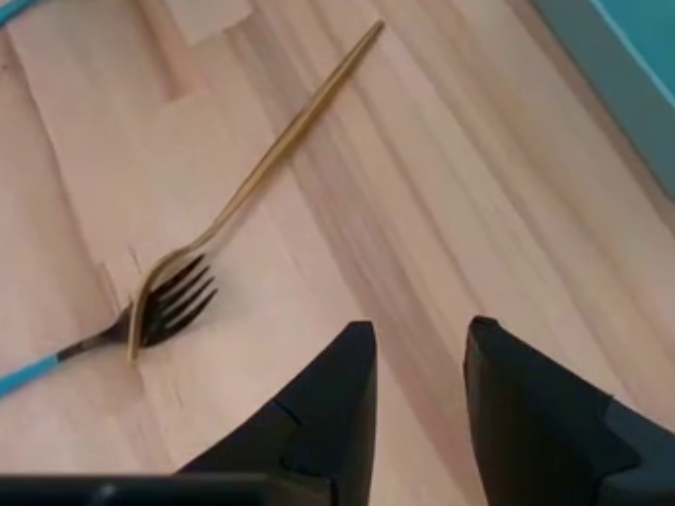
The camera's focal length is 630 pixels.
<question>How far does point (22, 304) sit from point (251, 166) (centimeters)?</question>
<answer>13.8 cm</answer>
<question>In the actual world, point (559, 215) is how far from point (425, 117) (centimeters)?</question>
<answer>8.3 cm</answer>
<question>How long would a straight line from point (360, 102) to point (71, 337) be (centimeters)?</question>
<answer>19.0 cm</answer>
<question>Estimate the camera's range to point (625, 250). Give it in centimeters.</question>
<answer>28.5 cm</answer>
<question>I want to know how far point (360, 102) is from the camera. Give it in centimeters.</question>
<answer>32.6 cm</answer>
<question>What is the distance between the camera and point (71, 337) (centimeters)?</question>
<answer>32.3 cm</answer>
